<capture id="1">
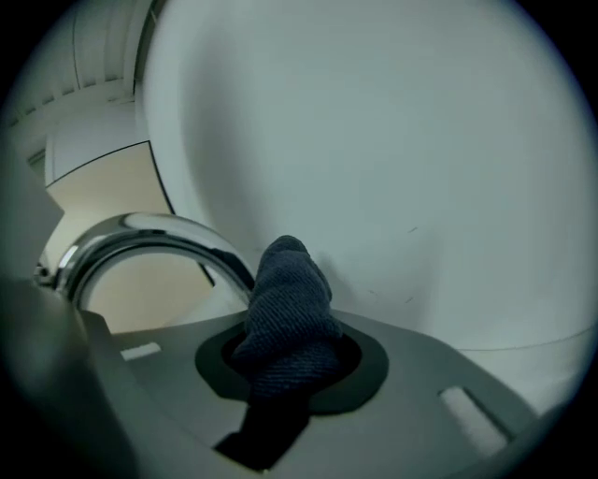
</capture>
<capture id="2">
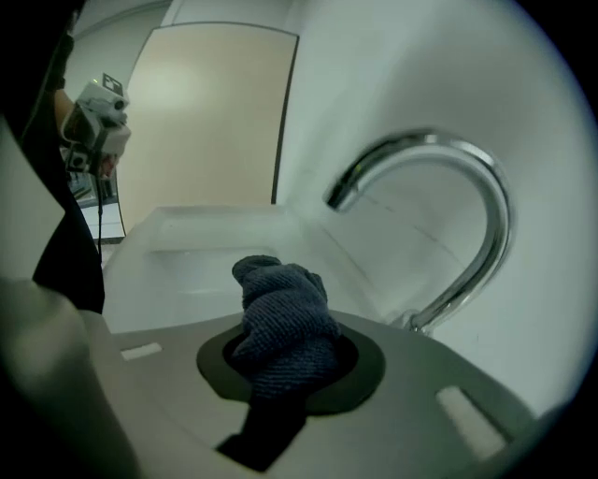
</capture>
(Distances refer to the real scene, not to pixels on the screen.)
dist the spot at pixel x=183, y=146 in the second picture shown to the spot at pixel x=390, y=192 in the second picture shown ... 857 mm.
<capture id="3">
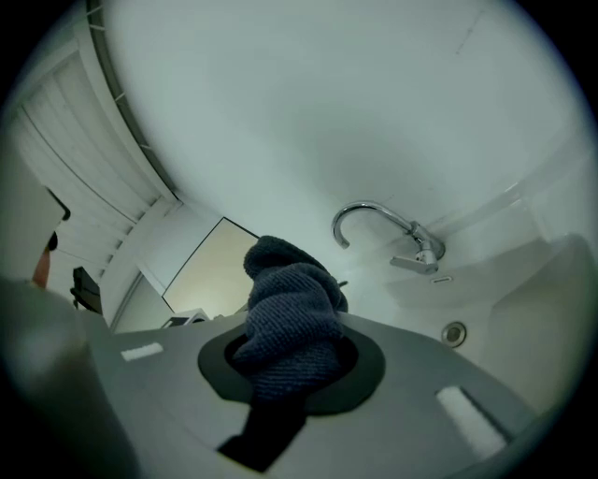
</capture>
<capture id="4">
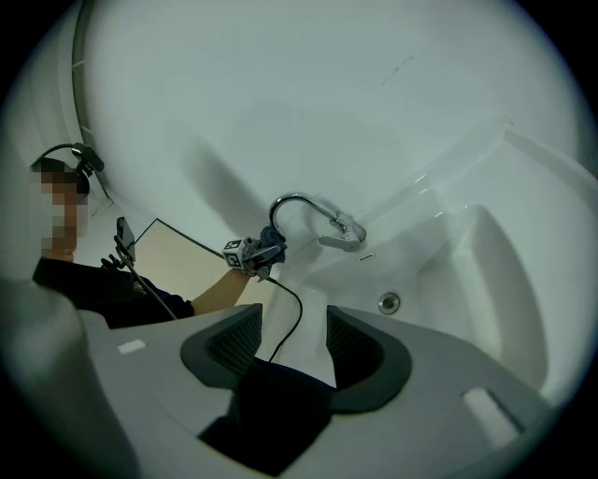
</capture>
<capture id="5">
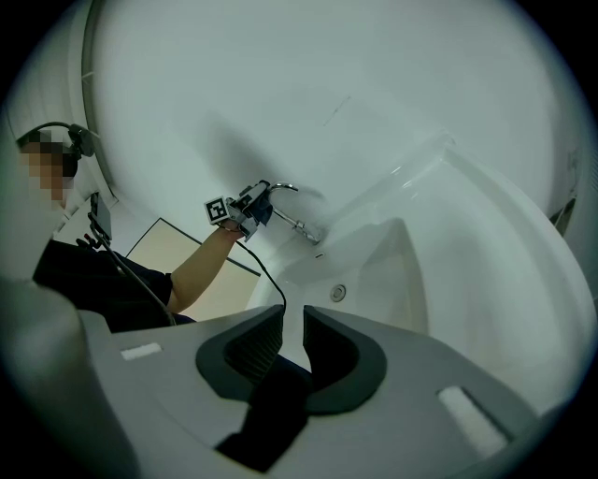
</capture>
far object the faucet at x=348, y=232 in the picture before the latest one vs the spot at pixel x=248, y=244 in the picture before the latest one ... The spot at pixel x=248, y=244 in the picture before the latest one.
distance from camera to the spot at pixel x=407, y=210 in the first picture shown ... 74 mm.
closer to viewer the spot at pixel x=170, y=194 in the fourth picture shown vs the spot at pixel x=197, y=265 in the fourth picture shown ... The spot at pixel x=170, y=194 in the fourth picture shown.
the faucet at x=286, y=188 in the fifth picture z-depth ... 406 mm.
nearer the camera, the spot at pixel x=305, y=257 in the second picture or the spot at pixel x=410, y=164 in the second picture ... The spot at pixel x=410, y=164 in the second picture.
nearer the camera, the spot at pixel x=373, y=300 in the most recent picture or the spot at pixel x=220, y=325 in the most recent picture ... The spot at pixel x=220, y=325 in the most recent picture.
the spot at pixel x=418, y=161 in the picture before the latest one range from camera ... 247 mm.
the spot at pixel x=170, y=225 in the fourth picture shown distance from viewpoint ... 860 mm.
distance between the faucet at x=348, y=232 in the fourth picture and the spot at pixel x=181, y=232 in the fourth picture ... 1135 mm.
